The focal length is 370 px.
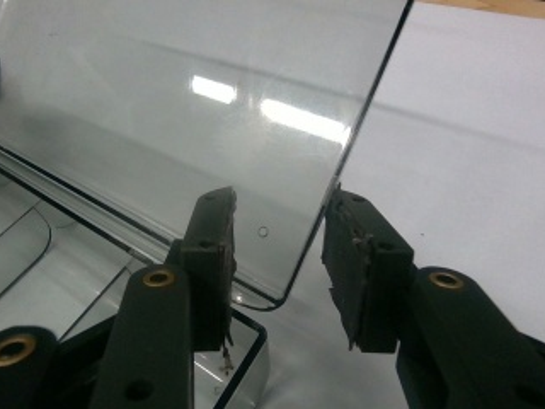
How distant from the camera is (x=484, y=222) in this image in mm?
170

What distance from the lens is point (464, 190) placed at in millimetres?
181

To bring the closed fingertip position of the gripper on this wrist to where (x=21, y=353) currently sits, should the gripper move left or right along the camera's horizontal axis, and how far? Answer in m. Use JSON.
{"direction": "left", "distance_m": 0.036}

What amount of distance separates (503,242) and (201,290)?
0.143 metres

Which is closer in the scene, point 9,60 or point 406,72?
point 9,60

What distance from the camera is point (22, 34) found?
0.166m

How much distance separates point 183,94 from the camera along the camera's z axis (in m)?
0.141

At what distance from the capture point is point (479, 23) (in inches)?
10.76

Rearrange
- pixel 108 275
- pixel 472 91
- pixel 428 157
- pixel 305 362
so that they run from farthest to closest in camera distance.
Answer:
pixel 472 91
pixel 428 157
pixel 108 275
pixel 305 362

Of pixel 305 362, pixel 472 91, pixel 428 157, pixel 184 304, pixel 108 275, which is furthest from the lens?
pixel 472 91

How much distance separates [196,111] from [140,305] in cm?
9.5

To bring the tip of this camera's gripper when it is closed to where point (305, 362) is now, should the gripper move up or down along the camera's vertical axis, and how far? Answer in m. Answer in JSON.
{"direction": "down", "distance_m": 0.051}

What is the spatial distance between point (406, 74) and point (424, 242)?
127 millimetres

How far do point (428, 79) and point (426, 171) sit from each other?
79mm

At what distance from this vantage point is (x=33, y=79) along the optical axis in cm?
16.3

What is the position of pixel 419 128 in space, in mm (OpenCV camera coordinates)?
(80, -42, 209)

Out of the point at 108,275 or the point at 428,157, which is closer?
the point at 108,275

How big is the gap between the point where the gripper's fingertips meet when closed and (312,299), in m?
0.051

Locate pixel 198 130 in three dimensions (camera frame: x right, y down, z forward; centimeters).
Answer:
(-2.8, -2.8, 13.9)

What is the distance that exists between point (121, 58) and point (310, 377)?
0.145 metres

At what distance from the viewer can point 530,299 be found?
14.8 cm

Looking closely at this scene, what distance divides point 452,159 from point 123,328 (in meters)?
0.184

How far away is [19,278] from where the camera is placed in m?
0.159

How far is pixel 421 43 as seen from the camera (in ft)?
0.860

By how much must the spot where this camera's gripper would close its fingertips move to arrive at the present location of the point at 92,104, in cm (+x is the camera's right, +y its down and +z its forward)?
(-7.7, -4.9, 4.1)

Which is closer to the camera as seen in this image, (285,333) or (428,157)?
(285,333)

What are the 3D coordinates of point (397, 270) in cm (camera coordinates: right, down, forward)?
(2.3, 1.2, 7.2)
